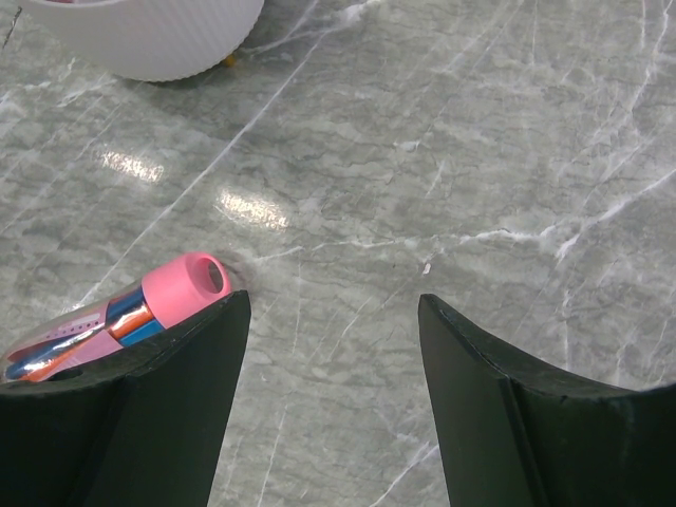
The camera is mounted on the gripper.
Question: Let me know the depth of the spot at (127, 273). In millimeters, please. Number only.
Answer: 276

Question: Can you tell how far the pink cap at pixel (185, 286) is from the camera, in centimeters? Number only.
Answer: 23.4

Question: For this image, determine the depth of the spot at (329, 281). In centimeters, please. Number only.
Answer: 27.1

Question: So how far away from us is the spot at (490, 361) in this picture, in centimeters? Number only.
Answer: 8.5

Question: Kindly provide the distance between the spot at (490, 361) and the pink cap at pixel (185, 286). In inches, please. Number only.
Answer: 7.5

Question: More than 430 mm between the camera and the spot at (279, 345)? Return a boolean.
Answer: false

